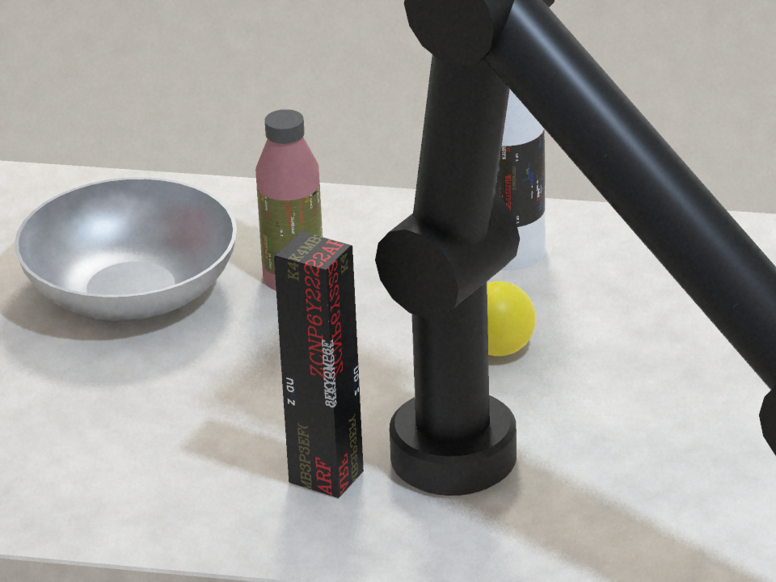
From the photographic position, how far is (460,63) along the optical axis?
6.427 feet

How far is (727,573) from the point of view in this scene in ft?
6.843

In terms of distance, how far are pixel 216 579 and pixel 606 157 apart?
42.5cm

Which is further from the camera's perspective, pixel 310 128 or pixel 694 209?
pixel 310 128

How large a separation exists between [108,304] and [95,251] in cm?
13.5

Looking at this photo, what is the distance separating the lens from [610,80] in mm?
1943

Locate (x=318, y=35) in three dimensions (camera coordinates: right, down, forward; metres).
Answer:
(-0.091, -0.335, 3.988)

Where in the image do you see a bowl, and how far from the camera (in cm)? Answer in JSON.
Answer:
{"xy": [126, 246], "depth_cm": 244.4}

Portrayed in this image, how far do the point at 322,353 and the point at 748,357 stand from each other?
0.337 metres

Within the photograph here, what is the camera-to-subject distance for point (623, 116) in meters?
1.925

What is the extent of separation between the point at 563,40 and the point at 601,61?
197.6cm

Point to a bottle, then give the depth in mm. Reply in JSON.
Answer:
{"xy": [285, 187], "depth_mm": 2340}

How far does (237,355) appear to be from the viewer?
232.5 cm

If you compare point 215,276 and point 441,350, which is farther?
point 215,276

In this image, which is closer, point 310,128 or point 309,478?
point 309,478

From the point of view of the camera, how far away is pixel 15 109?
3855 mm

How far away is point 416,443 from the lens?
2164mm

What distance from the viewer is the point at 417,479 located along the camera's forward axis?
2.167m

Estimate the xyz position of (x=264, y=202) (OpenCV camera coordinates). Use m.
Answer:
(-0.096, -0.069, 2.356)
